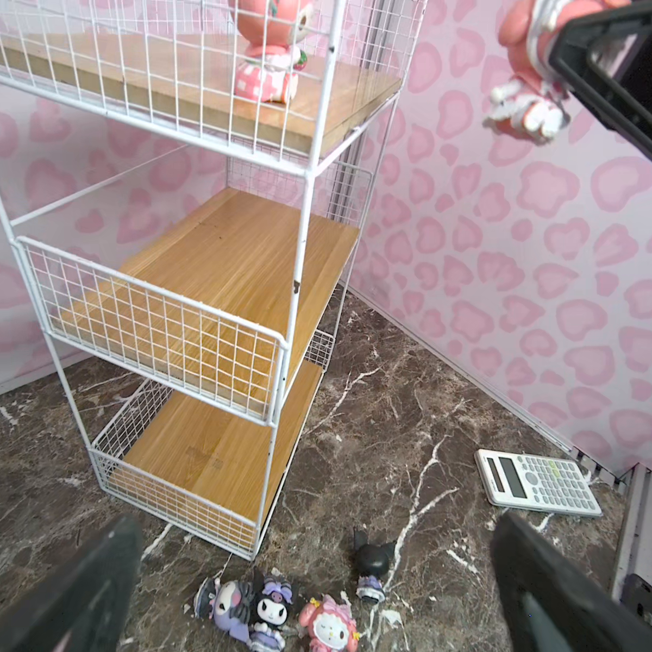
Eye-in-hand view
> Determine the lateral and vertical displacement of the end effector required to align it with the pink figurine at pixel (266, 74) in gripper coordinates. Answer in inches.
left by 0.9 / up by 4.3
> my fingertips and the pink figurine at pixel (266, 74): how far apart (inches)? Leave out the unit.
7.2
